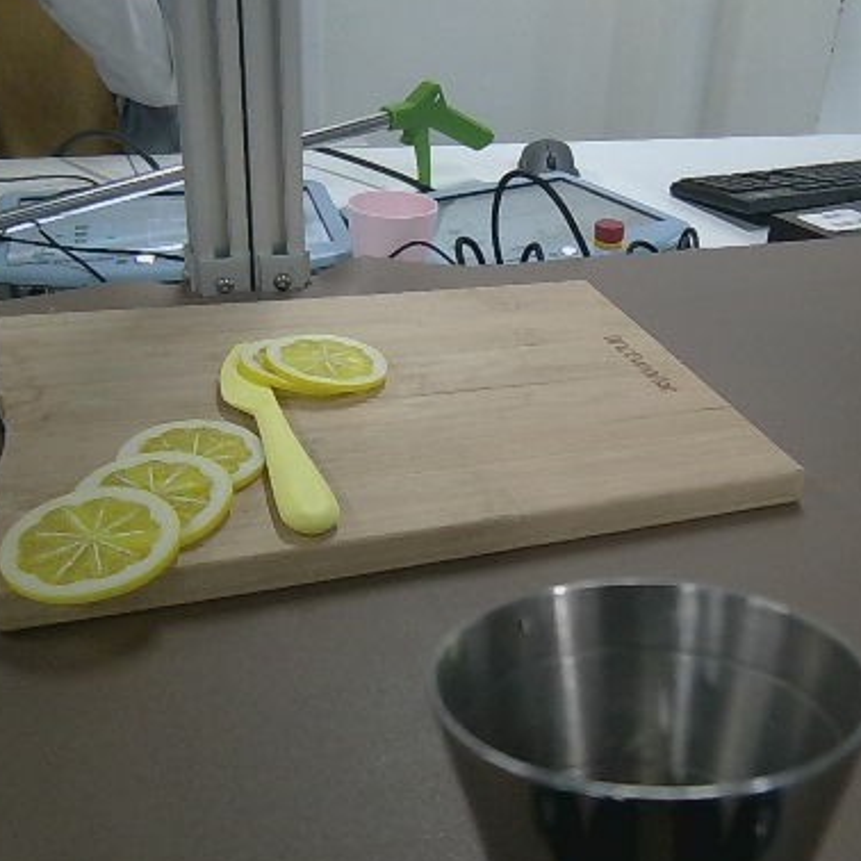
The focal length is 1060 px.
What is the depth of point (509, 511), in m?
0.42
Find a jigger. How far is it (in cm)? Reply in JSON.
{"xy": [657, 739], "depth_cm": 13.4}
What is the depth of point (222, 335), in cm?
53.9
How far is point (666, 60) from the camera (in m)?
2.69
